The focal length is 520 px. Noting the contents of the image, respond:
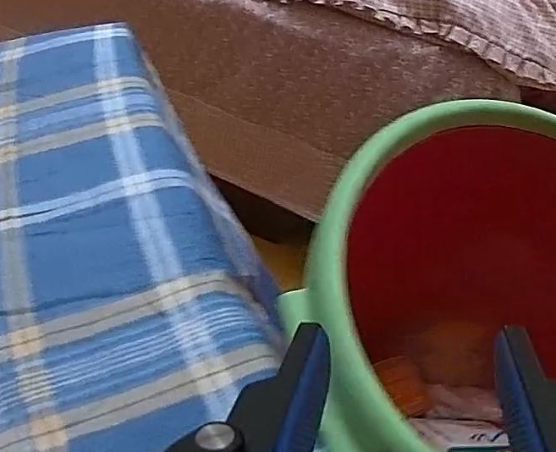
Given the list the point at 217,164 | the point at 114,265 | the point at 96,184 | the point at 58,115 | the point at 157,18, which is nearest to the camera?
the point at 114,265

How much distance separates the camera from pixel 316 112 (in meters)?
0.679

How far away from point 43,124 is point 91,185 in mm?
61

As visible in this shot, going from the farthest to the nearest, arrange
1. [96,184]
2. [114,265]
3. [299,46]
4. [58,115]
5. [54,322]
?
[299,46] > [58,115] > [96,184] > [114,265] > [54,322]

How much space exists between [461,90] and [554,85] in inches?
4.71

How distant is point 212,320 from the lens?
0.202m

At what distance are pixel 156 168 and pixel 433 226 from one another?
16.8 cm

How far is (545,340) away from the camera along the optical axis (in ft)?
1.190

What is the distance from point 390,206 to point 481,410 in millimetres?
232

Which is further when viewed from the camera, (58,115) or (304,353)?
(58,115)

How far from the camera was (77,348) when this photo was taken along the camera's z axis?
188 millimetres

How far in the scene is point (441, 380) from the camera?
1.323 ft

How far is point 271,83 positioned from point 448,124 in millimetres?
456

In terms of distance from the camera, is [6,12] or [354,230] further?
[6,12]

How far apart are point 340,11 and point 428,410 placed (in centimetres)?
47.3

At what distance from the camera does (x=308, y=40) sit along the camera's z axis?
2.055ft

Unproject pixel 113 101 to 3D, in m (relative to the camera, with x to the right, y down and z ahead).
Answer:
(-0.098, -0.069, 0.286)

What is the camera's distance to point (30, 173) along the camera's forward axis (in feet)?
0.803

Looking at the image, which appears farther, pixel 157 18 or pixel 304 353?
pixel 157 18

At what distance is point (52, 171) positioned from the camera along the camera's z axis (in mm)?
247

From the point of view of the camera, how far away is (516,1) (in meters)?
0.567

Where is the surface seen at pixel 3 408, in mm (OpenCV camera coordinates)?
(-107, 66, 168)

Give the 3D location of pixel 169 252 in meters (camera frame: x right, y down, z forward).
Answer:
(-0.047, 0.011, 0.222)
